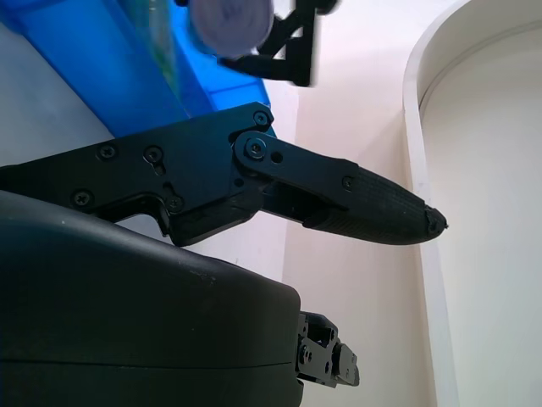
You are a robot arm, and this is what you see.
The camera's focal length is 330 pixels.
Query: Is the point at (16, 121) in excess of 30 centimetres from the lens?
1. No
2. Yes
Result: 1
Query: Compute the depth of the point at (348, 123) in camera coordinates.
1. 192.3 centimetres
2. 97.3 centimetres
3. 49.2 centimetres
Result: 2
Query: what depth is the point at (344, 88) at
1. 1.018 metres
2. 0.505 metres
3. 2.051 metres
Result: 1
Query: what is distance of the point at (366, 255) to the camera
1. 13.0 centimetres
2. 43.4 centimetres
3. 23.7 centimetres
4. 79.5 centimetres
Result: 4
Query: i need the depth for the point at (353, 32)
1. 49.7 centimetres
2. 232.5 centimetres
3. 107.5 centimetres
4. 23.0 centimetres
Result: 3
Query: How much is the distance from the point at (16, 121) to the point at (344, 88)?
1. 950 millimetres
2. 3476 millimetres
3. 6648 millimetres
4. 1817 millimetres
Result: 1
